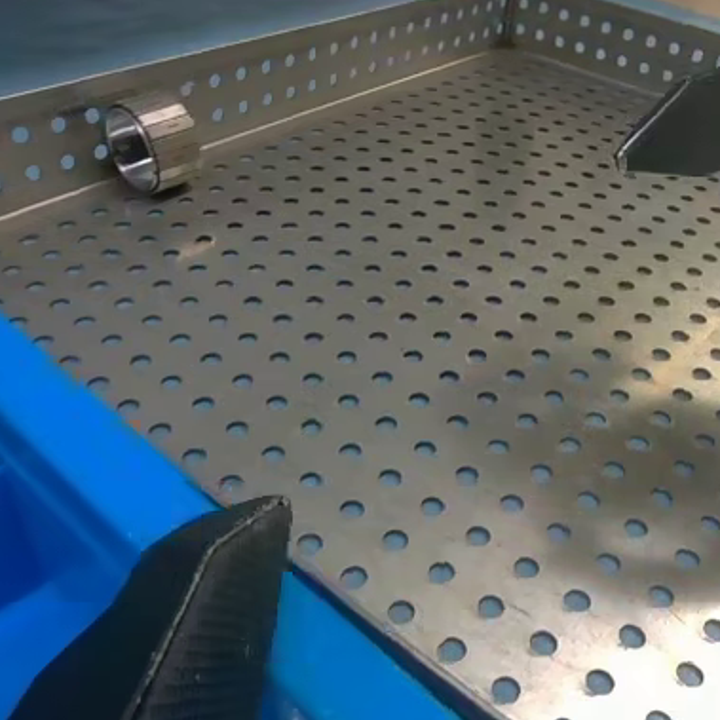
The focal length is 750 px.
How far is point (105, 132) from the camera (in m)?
0.305
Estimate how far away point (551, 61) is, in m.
0.470
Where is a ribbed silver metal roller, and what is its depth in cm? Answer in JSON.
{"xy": [151, 128], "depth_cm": 29.3}
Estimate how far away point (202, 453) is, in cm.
20.8
